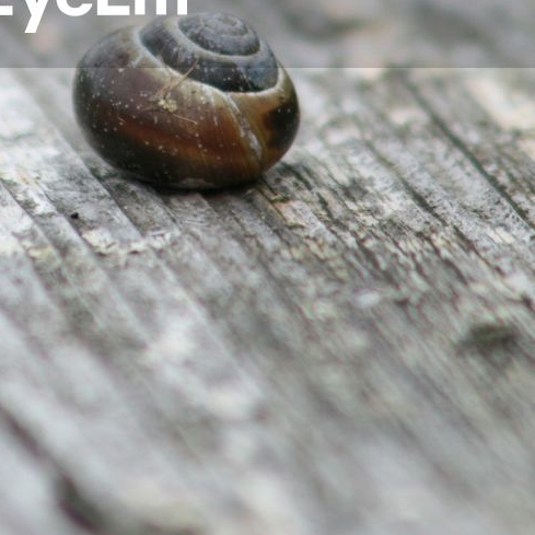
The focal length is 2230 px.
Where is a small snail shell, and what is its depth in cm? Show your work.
Location: (186, 101)
Endpoints: (74, 86), (295, 115)
Apparent size = √((295 − 74)² + (115 − 86)²) = 223 px
Real size ≈ 1.9 cm
Distance = focal length × real size / apparent size = 2230 × 1.9 / 223 = 19.0 cm
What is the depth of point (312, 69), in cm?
21.0
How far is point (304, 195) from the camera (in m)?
0.186
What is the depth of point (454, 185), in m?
0.188
